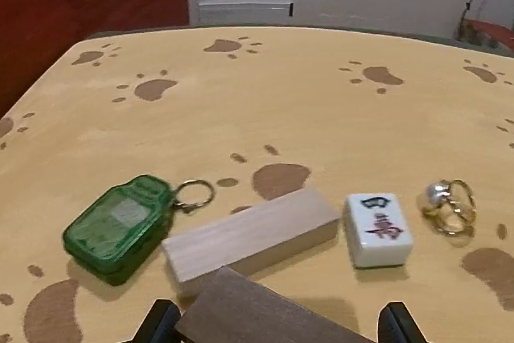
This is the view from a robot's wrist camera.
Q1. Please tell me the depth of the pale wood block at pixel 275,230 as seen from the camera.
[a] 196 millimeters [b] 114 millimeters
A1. [a]

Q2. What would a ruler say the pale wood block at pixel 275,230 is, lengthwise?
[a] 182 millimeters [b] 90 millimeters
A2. [b]

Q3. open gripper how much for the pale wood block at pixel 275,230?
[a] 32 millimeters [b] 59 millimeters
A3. [a]

